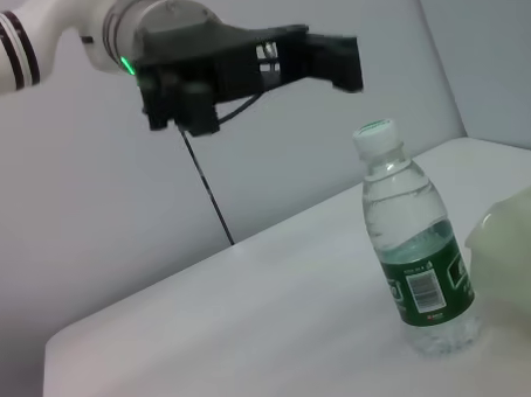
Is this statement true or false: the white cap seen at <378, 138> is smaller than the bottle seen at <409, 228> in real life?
true

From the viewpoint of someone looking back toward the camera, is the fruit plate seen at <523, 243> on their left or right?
left

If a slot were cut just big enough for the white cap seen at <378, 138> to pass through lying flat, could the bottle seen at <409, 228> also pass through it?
no

